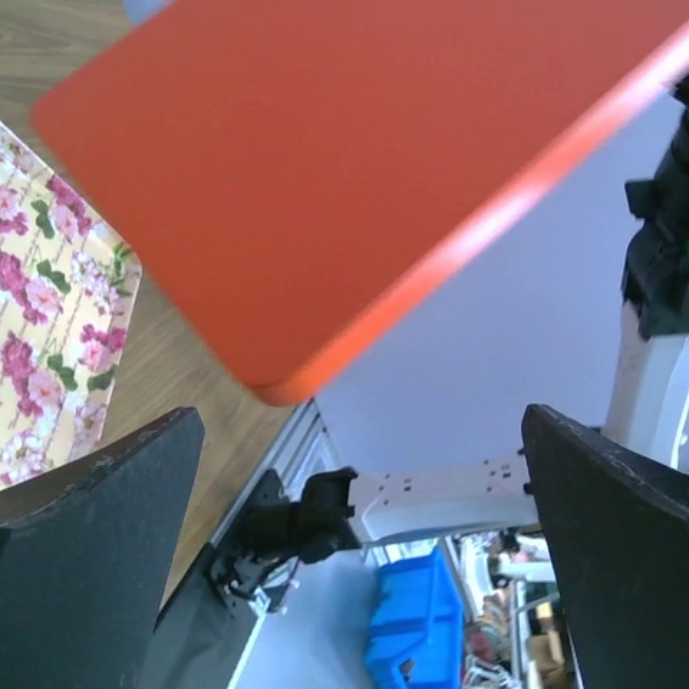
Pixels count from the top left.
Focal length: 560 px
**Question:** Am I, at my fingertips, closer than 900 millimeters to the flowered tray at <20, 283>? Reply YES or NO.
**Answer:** YES

